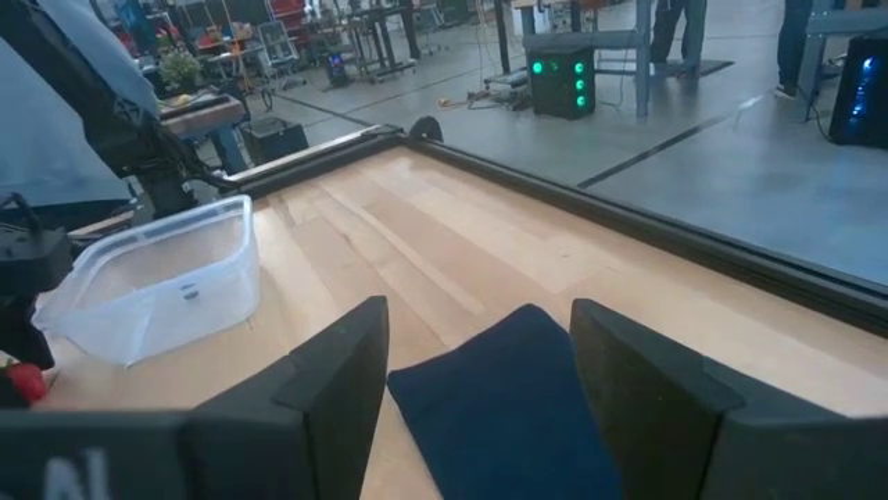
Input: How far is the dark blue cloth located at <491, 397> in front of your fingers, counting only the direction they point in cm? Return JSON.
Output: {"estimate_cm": 10.6}
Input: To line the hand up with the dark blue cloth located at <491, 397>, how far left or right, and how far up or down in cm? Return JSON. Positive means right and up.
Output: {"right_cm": 1.5, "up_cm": -10.7}
